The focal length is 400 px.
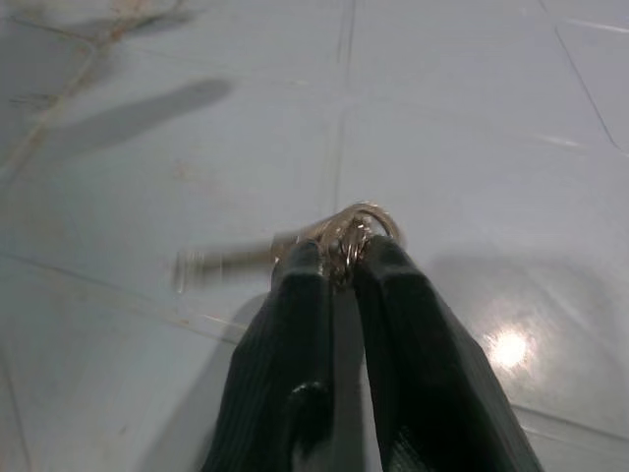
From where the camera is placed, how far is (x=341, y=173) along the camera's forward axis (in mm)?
140

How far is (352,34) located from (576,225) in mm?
132

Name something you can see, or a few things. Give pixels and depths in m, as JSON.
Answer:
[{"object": "keys", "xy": [338, 236], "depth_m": 0.126}]

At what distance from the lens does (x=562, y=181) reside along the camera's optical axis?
0.145 metres

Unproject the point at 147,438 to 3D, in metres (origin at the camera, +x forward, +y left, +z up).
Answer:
(0.089, 0.036, -0.046)

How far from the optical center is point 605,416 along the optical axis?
9.8 cm

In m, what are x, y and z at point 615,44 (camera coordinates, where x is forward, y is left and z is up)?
(0.206, -0.157, 0.097)

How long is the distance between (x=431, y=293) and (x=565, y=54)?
0.192 m

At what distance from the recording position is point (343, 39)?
19.2 cm

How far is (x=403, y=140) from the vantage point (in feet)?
0.499

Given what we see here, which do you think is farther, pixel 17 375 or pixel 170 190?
pixel 170 190

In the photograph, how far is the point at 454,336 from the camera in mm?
65

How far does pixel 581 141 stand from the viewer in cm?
15.8

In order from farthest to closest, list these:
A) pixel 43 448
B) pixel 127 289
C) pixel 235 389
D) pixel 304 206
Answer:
pixel 304 206 → pixel 127 289 → pixel 43 448 → pixel 235 389

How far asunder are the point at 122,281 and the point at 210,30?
134 mm

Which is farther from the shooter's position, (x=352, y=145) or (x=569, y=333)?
(x=352, y=145)

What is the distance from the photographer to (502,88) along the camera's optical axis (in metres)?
0.177

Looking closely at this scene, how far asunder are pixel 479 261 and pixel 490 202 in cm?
2.6
